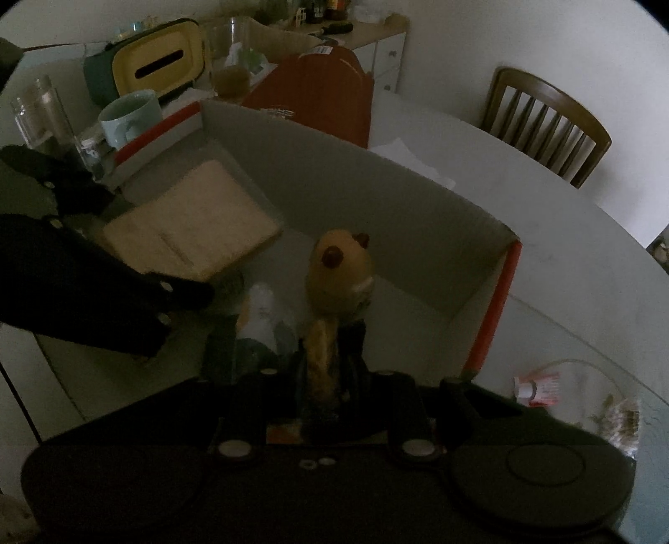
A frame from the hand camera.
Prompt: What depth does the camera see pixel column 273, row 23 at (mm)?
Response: Maybe 564mm.

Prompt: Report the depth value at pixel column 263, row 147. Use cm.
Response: 23.0cm or so.

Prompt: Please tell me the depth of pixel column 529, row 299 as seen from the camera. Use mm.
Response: Roughly 271mm from the viewpoint.

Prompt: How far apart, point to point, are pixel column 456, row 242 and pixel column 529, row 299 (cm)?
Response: Approximately 15.1cm.

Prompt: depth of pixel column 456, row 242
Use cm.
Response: Roughly 19.2cm.

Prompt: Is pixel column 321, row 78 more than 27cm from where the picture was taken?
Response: yep

